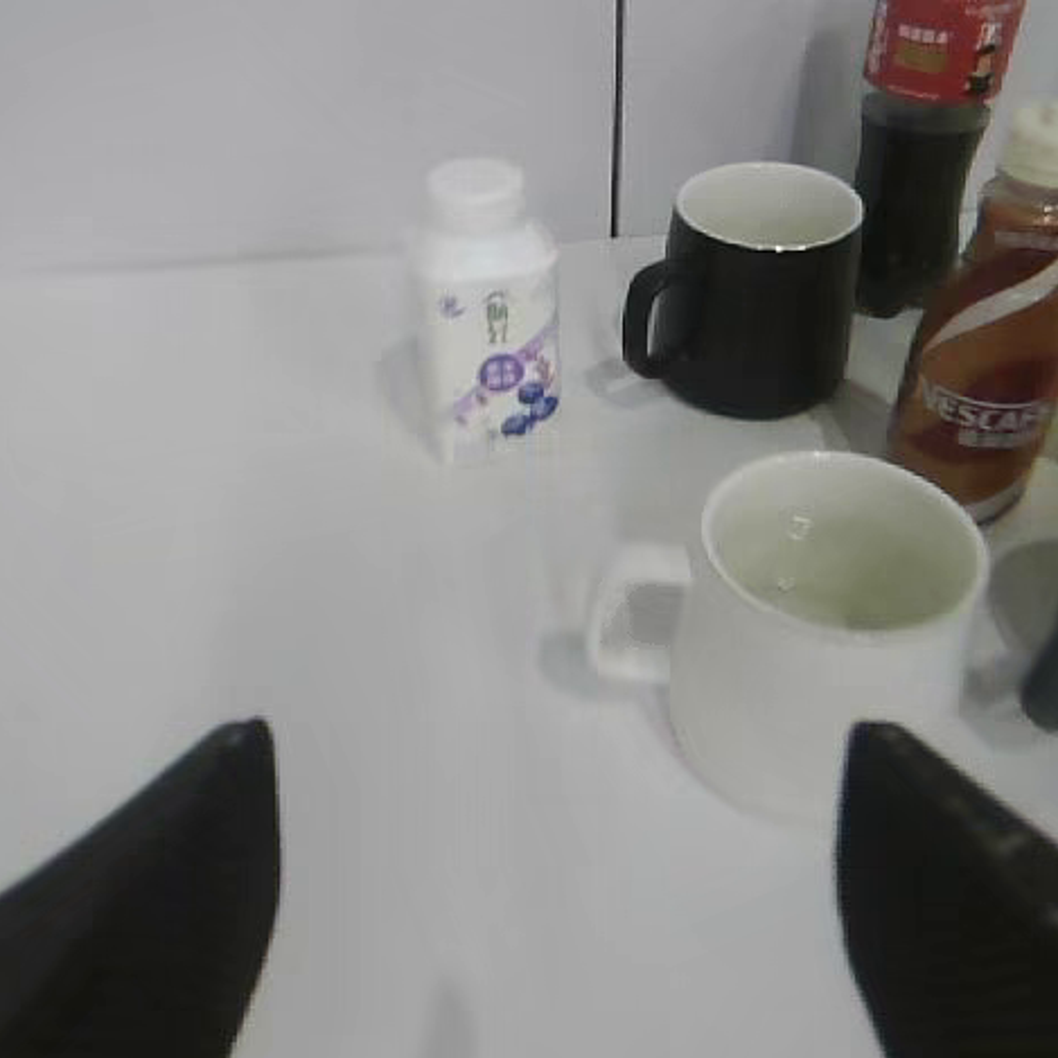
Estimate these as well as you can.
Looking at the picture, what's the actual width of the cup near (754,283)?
97 mm
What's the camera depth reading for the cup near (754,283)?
465 mm
